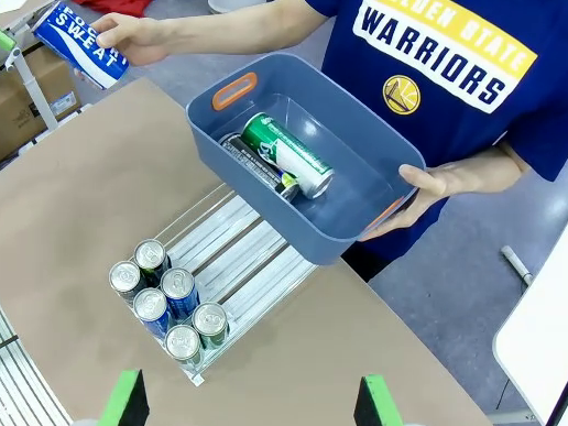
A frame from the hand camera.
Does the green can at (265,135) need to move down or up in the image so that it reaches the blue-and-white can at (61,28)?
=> up
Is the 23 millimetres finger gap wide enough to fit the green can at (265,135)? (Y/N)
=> N
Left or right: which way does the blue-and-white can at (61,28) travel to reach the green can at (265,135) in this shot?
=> right
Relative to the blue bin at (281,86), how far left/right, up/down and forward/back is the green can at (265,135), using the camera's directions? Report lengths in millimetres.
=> left: 29 millimetres, down: 109 millimetres, back: 68 millimetres
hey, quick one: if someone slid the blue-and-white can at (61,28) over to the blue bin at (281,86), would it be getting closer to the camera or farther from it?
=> farther
